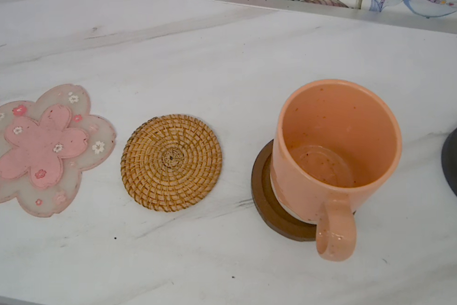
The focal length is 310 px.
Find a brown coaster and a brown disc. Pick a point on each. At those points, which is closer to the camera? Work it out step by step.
Brown coaster: pixel (281, 221), depth ≈ 29.7 cm
Brown disc: pixel (172, 159), depth ≈ 33.2 cm
Compare the depths: 29.7 < 33.2
Answer: brown coaster
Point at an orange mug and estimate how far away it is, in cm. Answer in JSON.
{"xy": [336, 144], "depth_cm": 30.0}
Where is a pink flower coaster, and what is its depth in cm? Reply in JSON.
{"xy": [48, 141], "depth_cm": 34.8}
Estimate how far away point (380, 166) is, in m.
0.242
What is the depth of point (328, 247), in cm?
21.4
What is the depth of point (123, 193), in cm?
32.2
